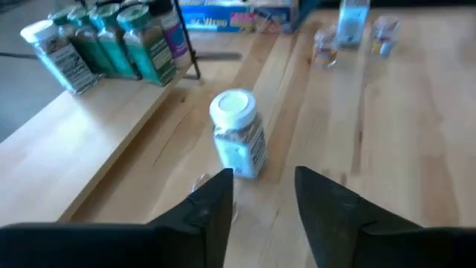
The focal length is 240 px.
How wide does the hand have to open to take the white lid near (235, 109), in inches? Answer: About 1.7 inches.
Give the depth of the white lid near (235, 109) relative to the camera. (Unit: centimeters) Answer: Its depth is about 22.5 centimeters.
